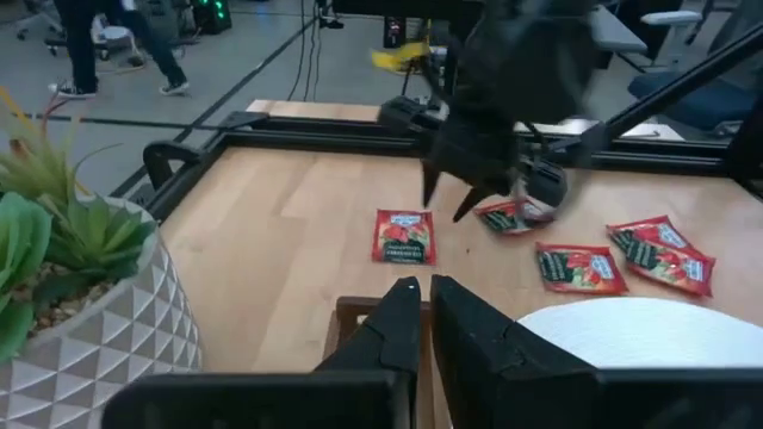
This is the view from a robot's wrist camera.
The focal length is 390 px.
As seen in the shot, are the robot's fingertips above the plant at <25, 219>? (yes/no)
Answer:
no
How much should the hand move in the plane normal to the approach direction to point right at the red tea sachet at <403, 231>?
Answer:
0.009 metres to the right, 0.103 metres down
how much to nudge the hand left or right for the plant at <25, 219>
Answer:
0.170 metres to the left
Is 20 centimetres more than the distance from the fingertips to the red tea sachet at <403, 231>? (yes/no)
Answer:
no
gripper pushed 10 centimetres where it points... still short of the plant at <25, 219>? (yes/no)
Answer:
no
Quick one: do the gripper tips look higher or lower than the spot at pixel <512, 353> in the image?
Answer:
higher
